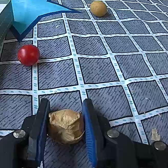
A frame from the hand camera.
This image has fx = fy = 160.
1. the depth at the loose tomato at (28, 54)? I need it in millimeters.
Looking through the camera, the loose tomato at (28, 54) is about 143 mm away.
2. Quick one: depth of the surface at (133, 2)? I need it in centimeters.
The camera is separated from the surface at (133, 2) by 28.9 cm.
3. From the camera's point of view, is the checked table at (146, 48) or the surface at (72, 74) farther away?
Depth comparison of the surface at (72, 74) and the checked table at (146, 48): the farther is the checked table at (146, 48).
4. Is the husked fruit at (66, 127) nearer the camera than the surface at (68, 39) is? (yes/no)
yes
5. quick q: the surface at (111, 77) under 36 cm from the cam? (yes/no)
yes
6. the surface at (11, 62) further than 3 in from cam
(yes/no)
yes
